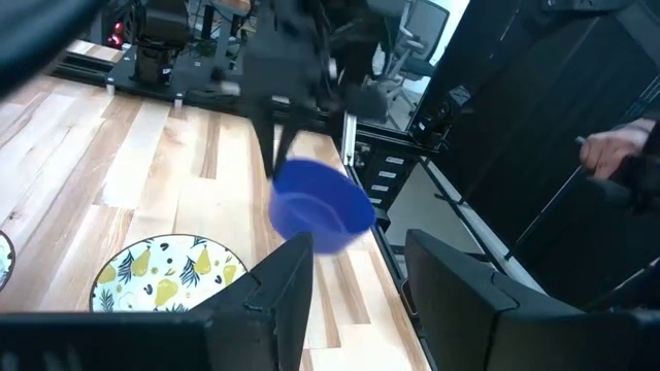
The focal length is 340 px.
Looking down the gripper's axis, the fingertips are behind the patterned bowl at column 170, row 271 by 0.17 m.
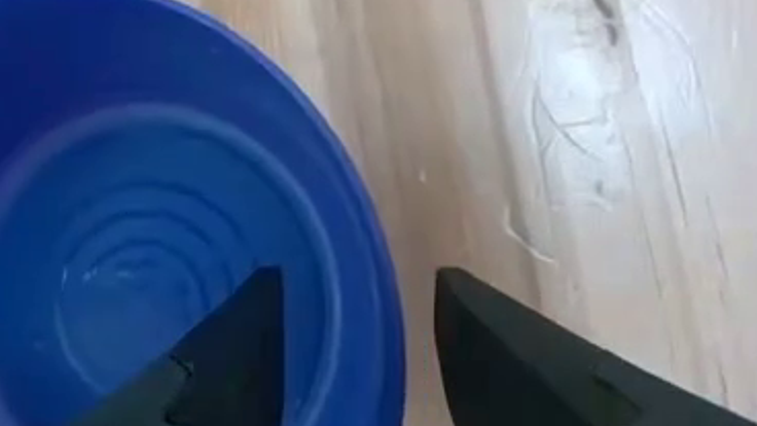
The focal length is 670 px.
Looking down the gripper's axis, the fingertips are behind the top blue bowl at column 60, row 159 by 0.04 m.
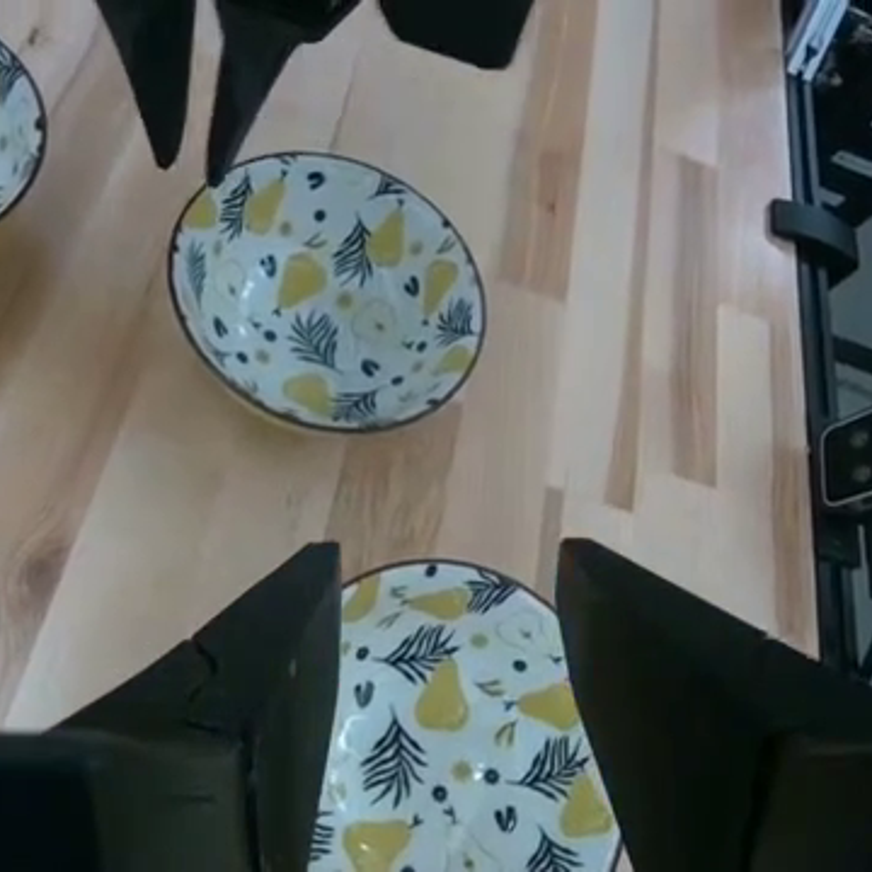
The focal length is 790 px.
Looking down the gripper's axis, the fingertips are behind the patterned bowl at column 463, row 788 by 0.12 m.
